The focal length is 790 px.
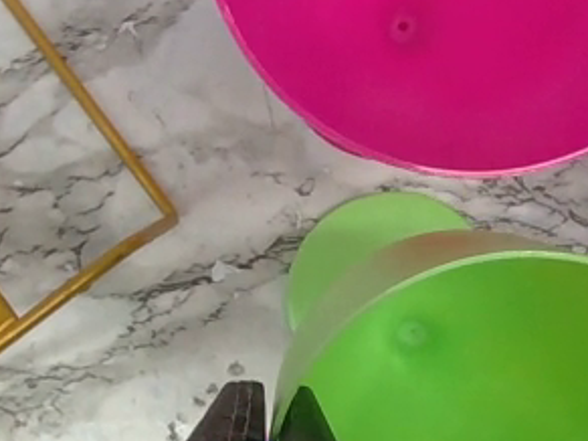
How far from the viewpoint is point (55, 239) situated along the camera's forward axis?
29.4cm

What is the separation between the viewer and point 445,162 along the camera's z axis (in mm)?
127

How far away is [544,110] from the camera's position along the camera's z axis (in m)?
0.145

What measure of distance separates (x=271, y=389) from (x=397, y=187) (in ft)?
0.290

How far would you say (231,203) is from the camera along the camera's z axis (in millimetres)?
290

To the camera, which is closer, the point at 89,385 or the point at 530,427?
the point at 530,427

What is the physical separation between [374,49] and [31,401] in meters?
0.187

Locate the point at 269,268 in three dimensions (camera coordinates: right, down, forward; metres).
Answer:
(-0.009, 0.018, 0.292)

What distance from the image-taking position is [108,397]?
0.297 m

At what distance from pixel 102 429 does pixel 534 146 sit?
0.223 m

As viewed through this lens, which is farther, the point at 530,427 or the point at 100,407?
the point at 100,407

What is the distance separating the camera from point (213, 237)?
0.957 ft

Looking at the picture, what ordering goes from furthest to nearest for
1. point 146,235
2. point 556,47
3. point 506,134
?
point 146,235
point 556,47
point 506,134

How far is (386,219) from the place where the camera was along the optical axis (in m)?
0.280

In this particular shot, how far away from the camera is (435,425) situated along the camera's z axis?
0.181 m

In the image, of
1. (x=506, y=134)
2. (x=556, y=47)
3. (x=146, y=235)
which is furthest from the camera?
(x=146, y=235)

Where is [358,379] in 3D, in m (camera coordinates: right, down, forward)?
(0.015, 0.037, 0.182)

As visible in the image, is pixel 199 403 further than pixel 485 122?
Yes

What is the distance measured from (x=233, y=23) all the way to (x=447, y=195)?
17.9cm

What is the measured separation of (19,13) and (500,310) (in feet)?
0.664

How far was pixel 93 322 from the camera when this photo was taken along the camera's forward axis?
295mm

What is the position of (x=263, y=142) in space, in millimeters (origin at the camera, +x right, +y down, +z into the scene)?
(-11, -27, 288)

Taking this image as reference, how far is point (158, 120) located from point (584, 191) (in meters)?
0.155
